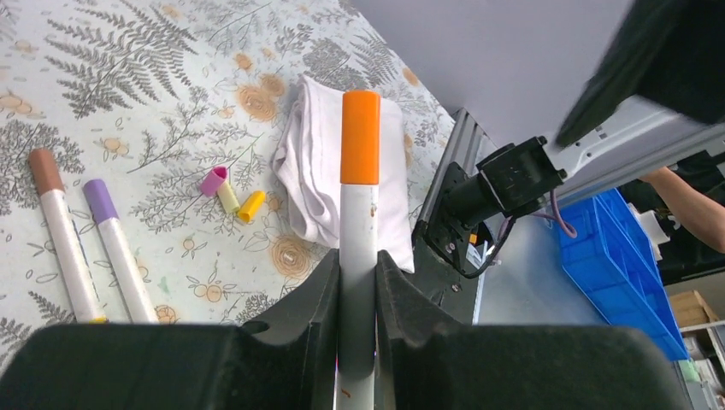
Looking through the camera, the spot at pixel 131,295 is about 0.23 meters away.
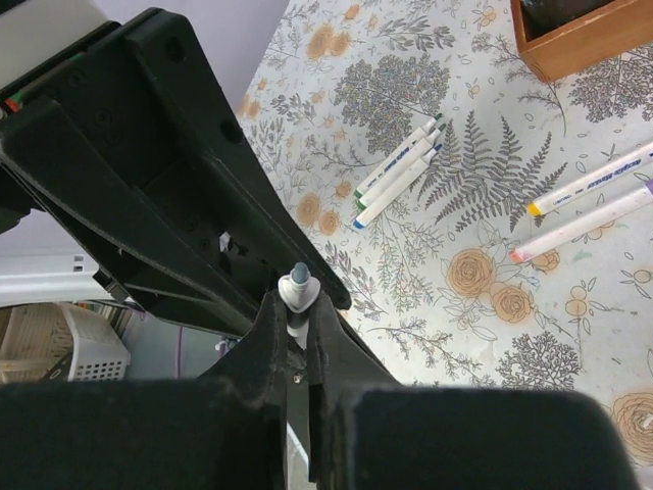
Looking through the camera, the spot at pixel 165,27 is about 0.14 meters away.
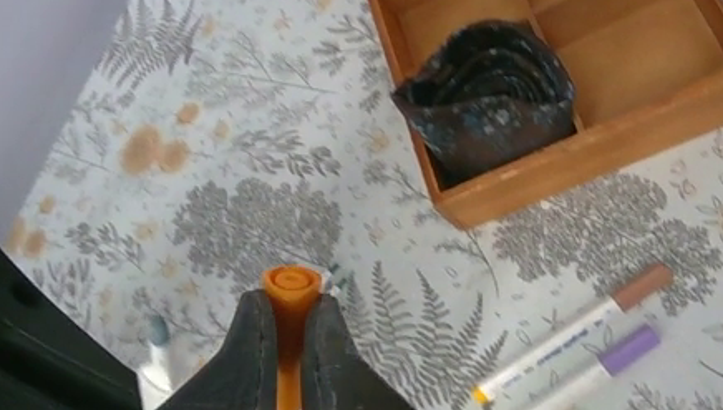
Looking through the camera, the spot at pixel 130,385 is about 0.20 meters away.
